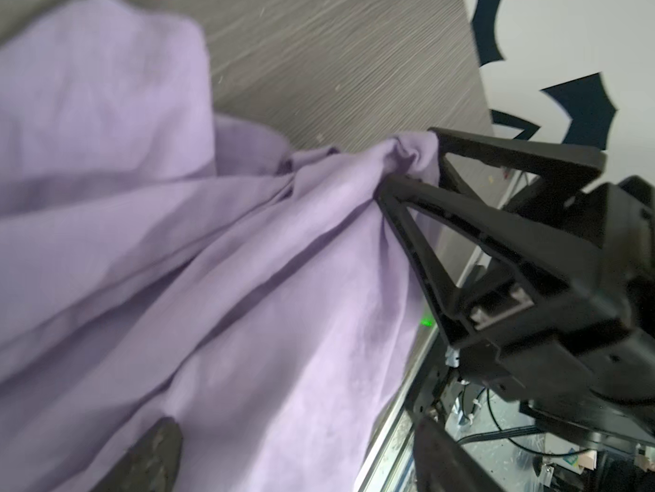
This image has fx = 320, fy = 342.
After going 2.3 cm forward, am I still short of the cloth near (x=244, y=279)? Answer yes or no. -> Yes.
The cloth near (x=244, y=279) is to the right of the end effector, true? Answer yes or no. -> No.
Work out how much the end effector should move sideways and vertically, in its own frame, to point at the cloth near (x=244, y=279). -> 1.6 cm left, 2.8 cm up.
